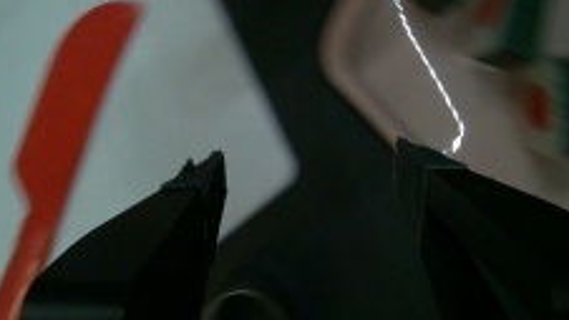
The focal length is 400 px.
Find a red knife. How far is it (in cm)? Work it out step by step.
Pixel: (51, 149)
Edge pixels: (16, 169), (68, 188)
Apparent span = √((68 − 16)² + (188 − 169)²) = 55 px
Actual span ≈ 3.5 cm
Depth = focal length × actual span / apparent span = 400 × 3.5 / 55 = 25.5 cm
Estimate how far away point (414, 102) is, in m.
0.229
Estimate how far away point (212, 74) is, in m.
0.236
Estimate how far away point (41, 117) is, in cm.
24.2
